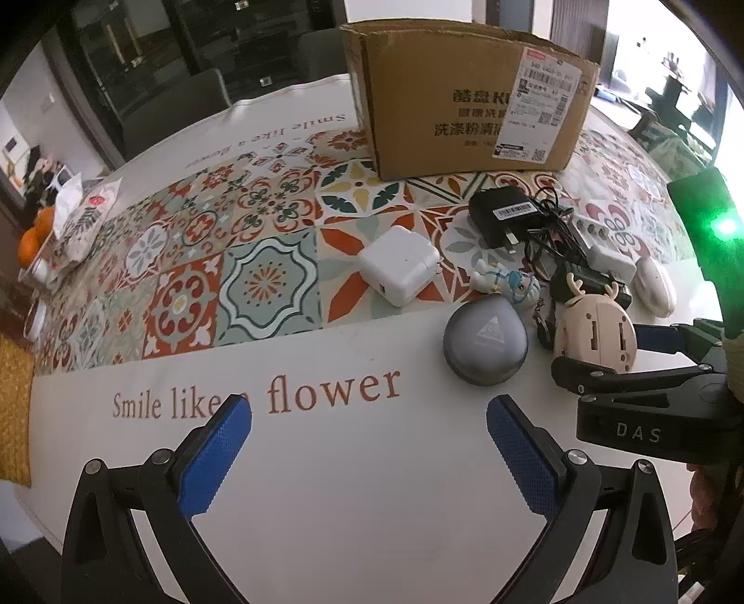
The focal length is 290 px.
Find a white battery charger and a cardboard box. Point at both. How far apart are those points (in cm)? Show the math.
White battery charger: pixel (399, 263), depth ≈ 18.1 cm
Cardboard box: pixel (448, 97), depth ≈ 17.4 cm
Gap across the image ≈ 14.9 cm
Depth gap = 18.1 - 17.4 = 0.7 cm
Distance = √(gap across the image² + depth gap²) = √(14.9² + 0.7²) = 14.9 cm
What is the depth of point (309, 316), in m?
0.205
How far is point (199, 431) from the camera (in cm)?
7.9
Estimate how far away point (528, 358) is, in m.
0.173
